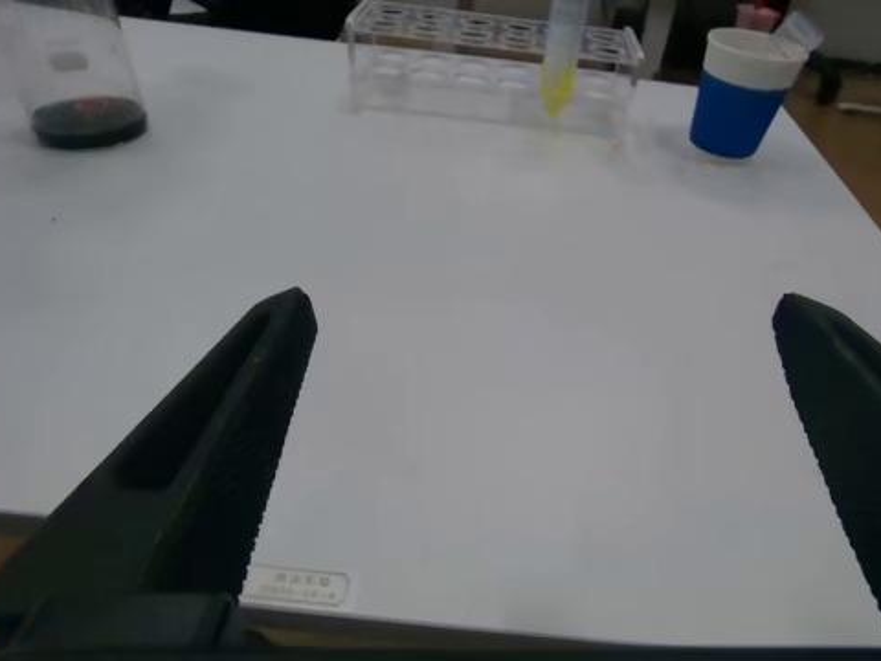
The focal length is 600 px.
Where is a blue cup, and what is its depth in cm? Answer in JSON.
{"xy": [755, 61], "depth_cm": 44.1}
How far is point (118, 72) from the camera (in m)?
0.409
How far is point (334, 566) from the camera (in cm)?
22.6
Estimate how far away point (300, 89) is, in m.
0.539
